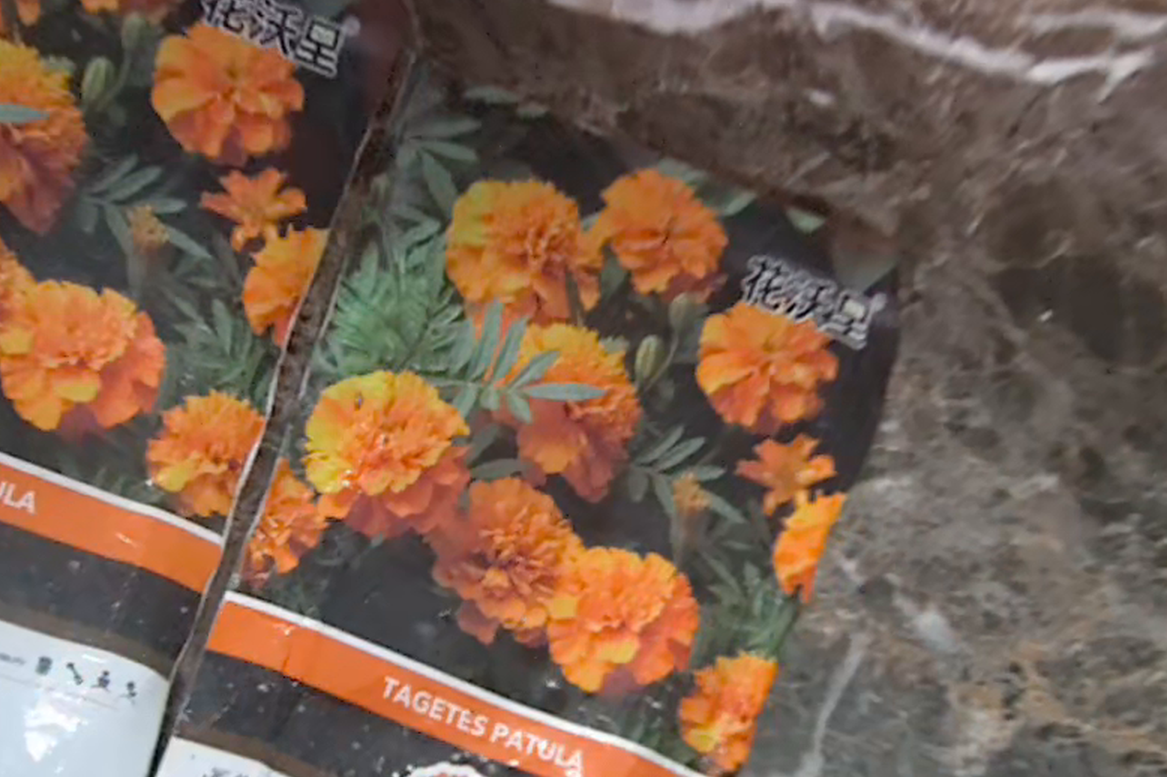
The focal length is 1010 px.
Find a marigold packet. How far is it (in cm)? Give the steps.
Location: (569, 456)
Endpoints: (263, 510), (772, 679)
Apparent size = √((772 − 263)² + (679 − 510)²) = 536 px
Actual size ≈ 10.3 cm
Depth = focal length × actual size / apparent size = 1010 × 10.3 / 536 = 19.4 cm
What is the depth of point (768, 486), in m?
0.200
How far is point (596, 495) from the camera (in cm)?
19.8
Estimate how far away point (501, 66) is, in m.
0.200
